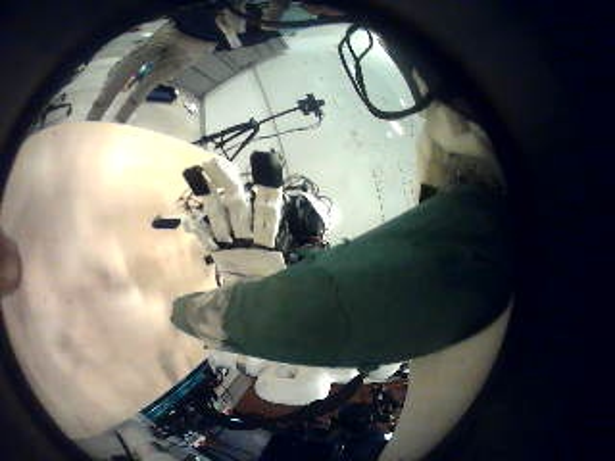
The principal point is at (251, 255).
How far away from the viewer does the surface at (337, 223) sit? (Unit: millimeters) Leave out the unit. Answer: 748
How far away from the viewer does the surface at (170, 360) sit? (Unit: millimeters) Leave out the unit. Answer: 287
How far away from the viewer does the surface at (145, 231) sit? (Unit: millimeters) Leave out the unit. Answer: 288
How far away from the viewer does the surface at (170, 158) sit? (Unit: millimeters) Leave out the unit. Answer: 341
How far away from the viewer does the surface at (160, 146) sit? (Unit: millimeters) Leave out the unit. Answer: 311
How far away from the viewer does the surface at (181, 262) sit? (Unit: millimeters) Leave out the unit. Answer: 372
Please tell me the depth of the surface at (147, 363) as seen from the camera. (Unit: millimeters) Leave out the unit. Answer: 233
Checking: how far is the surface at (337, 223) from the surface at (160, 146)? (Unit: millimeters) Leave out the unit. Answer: 888
